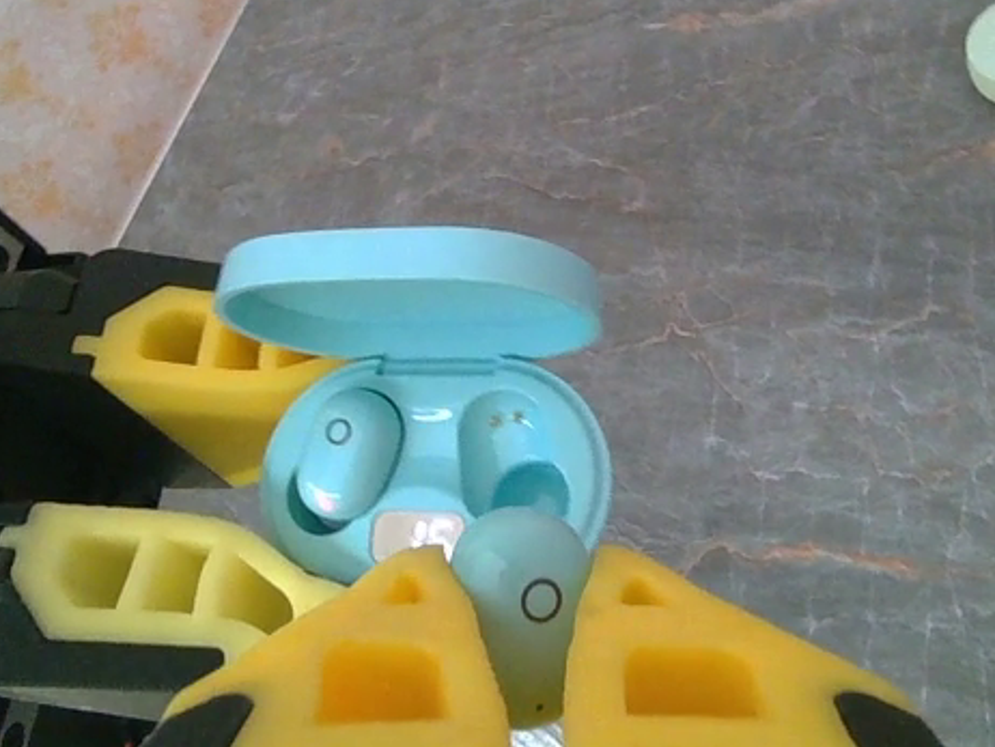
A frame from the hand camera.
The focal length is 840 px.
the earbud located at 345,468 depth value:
5.3 in
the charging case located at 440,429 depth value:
5.5 in
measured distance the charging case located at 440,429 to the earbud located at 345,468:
0.6 in
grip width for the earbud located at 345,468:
0.6 in
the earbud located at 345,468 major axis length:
0.9 in
